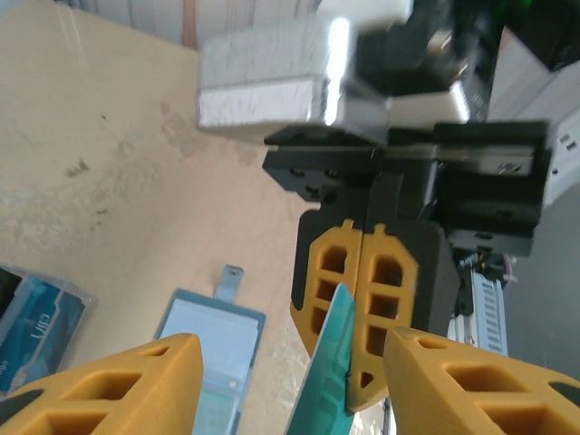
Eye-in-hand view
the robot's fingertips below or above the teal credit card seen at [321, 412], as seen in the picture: above
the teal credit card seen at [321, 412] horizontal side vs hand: right
